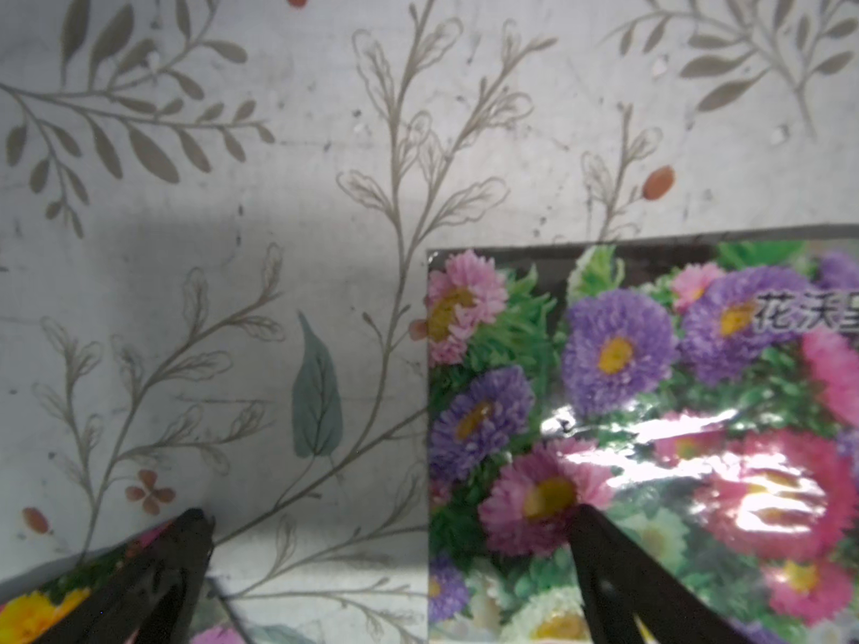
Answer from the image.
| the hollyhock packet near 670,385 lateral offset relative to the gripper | Right: 72 millimetres. |
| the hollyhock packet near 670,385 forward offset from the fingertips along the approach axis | 12 millimetres. |
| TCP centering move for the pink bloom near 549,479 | Right: 44 millimetres, up: 11 millimetres. |
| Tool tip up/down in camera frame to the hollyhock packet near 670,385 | Up. |
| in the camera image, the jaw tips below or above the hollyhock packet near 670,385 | Below. |
